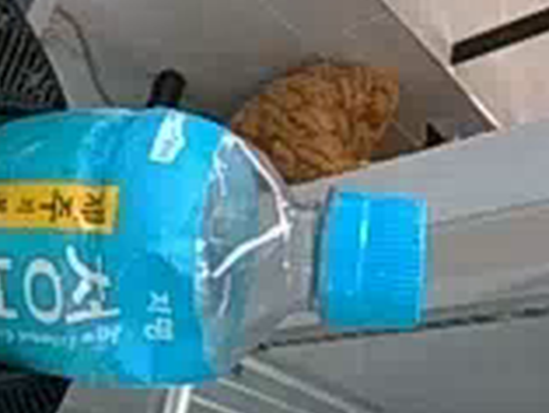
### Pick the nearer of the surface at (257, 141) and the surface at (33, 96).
The surface at (33, 96).

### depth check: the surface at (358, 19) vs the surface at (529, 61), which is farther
The surface at (529, 61).

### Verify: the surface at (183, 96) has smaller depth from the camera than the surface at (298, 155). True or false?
False.

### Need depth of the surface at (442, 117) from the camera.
1.42 m.

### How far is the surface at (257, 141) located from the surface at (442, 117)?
0.37 m.

